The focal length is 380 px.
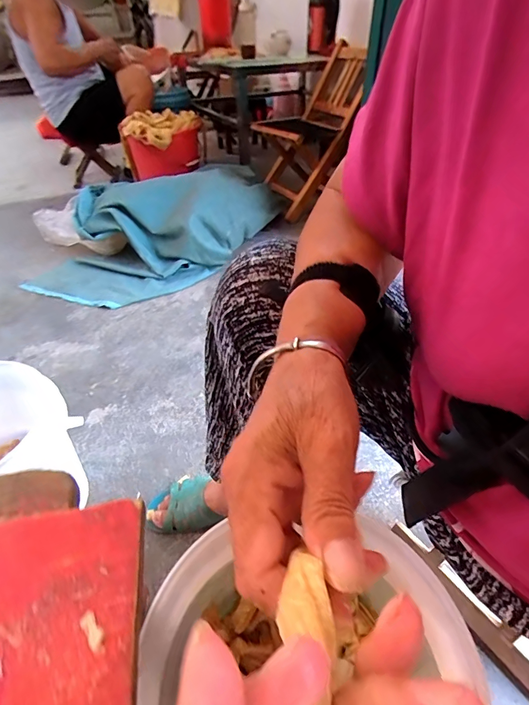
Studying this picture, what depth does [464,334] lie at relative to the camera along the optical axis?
8.30 inches

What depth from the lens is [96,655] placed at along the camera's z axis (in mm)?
138

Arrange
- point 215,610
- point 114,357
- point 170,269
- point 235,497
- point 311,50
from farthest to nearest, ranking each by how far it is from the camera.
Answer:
point 311,50
point 170,269
point 114,357
point 215,610
point 235,497

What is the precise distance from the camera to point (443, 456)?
0.844 feet

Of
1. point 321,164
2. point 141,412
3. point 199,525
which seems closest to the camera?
point 199,525

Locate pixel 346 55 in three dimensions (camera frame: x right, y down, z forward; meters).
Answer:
(0.329, -1.202, 1.538)

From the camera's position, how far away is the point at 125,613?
0.484 feet

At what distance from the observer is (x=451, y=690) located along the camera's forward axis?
87mm

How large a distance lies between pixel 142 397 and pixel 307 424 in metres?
0.73

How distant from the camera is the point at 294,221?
1.54 metres

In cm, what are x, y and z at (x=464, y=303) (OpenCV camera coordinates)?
(10.9, -2.7, 20.7)

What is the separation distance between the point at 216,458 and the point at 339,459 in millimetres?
385

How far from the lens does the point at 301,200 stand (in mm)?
1550

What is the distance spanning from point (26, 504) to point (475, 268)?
0.854 ft

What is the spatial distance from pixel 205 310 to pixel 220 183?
54.5 centimetres

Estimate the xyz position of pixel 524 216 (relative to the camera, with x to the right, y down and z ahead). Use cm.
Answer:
(11.6, -6.1, 17.0)

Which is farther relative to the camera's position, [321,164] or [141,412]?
[321,164]

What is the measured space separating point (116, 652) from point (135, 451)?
627 millimetres

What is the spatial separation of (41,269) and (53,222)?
0.18 meters

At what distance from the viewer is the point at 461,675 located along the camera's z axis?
291 millimetres

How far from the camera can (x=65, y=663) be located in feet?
0.45

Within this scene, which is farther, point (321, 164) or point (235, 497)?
point (321, 164)
